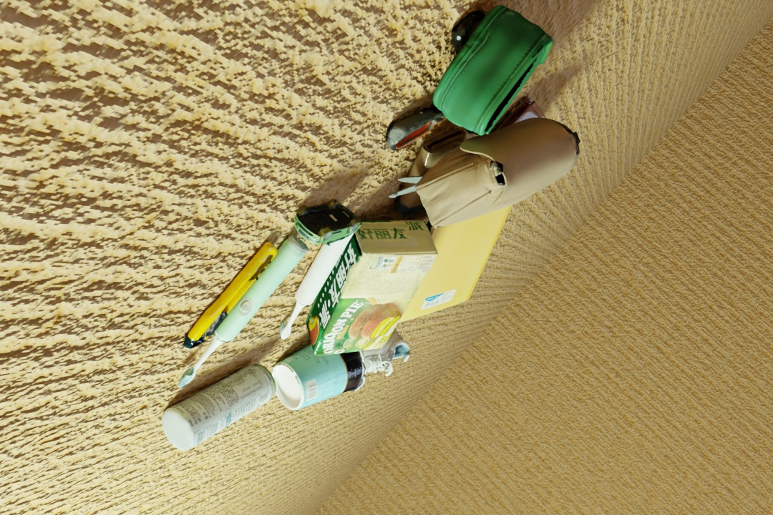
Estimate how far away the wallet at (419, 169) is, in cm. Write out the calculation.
Edges: (460, 129), (404, 216)
Real size across the line of sight: about 14.0 cm
Apparent size = sqrt((460 - 404)^2 + (216 - 129)^2) = 103 px
Focal length: about 660 px
Depth = focal length * real size / apparent size = 660 * 14.0 / 103 = 89.7 cm
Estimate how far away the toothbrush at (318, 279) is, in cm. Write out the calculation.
Edges: (337, 240), (280, 338)
Real size across the line of sight: about 14.6 cm
Apparent size = sqrt((337 - 280)^2 + (338 - 240)^2) = 113 px
Depth = focal length * real size / apparent size = 660 * 14.6 / 113 = 85.3 cm
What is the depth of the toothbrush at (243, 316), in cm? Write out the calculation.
Edges: (299, 237), (180, 388)
Real size across the line of sight: about 21.8 cm
Apparent size = sqrt((299 - 180)^2 + (388 - 237)^2) = 192 px
Depth = focal length * real size / apparent size = 660 * 21.8 / 192 = 74.9 cm
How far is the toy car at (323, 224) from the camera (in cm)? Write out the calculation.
Edges: (296, 231), (356, 216)
Real size across the line of sight: about 6.9 cm
Apparent size = sqrt((356 - 296)^2 + (231 - 216)^2) = 62 px
Depth = focal length * real size / apparent size = 660 * 6.9 / 62 = 73.5 cm
